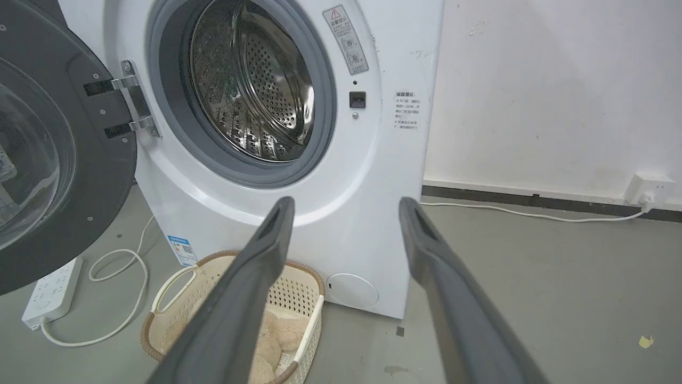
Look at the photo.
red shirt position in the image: no red shirt in view
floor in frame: true
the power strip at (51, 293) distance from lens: 66.2 centimeters
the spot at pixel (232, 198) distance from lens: 53.6 centimeters
